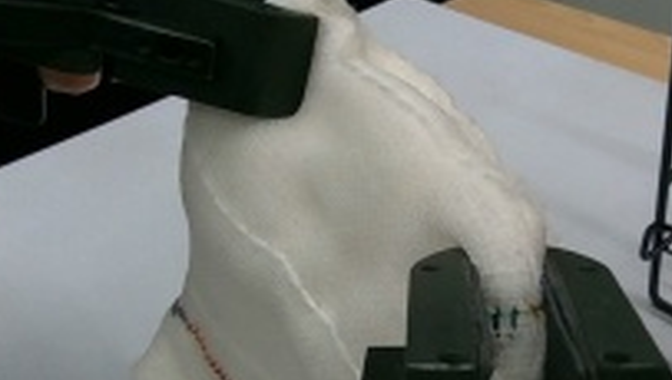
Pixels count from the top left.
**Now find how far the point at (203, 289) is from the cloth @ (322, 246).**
approximately 4.3 centimeters

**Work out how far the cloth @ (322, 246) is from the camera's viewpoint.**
approximately 14.4 centimeters

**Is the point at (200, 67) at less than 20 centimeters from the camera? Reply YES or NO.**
YES

